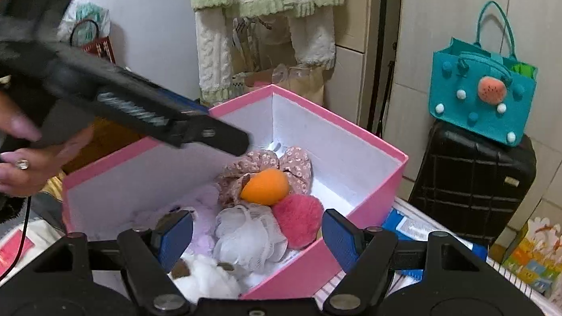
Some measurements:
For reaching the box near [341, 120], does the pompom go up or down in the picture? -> up
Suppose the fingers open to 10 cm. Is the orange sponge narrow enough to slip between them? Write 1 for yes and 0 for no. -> 1
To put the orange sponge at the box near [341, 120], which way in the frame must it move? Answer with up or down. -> up
